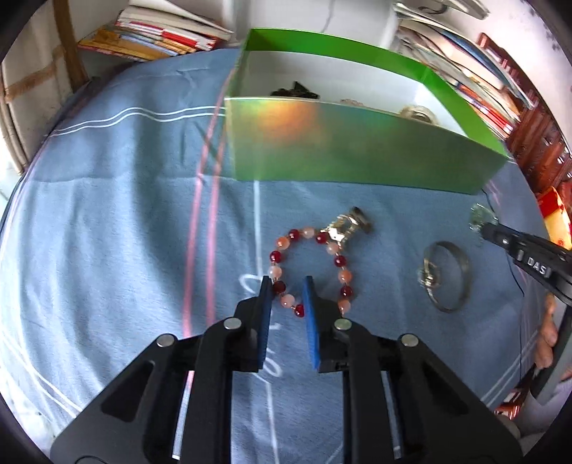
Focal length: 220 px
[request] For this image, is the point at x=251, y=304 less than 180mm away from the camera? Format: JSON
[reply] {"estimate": true}
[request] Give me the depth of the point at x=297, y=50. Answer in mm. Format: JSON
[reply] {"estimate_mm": 222}
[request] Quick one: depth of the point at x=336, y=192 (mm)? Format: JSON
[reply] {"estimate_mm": 171}
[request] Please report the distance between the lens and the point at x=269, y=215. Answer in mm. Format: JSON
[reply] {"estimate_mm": 155}
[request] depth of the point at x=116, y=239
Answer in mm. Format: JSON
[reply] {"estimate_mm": 131}
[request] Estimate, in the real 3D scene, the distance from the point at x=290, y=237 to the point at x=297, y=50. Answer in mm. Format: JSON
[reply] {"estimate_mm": 252}
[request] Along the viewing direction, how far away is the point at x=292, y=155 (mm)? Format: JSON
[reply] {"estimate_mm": 144}
